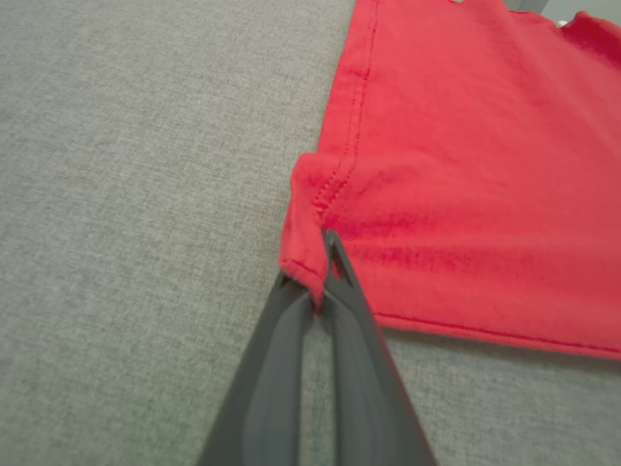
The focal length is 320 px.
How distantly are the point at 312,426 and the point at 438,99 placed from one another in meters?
0.165

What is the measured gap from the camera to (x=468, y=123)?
162mm

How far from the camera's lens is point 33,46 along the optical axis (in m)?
0.157

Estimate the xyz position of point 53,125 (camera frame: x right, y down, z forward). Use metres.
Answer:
(-0.111, -0.047, 0.130)

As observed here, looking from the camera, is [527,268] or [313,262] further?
[527,268]

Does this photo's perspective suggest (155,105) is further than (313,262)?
Yes

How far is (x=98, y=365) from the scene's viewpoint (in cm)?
9.2

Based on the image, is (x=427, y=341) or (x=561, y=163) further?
(x=561, y=163)

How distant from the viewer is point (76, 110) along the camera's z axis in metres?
0.135

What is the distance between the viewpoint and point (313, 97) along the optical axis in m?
0.160

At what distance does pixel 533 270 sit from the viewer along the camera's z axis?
120 millimetres

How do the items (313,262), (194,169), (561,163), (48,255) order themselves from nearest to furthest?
(313,262), (48,255), (194,169), (561,163)

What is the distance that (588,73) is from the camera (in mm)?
205

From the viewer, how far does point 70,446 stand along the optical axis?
8.3 cm

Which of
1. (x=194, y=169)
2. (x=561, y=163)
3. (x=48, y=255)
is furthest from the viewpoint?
(x=561, y=163)

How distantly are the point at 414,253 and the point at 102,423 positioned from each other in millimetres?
111

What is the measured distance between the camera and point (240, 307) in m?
0.104

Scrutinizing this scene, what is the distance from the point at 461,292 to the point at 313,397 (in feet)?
0.206

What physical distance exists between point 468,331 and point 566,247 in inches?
2.37

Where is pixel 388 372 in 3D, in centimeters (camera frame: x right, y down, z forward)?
(1.5, 2.8, 6.3)

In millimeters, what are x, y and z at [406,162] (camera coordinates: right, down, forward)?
(41, -30, 135)

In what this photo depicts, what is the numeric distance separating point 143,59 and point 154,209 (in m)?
0.099

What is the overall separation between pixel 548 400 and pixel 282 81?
175 millimetres
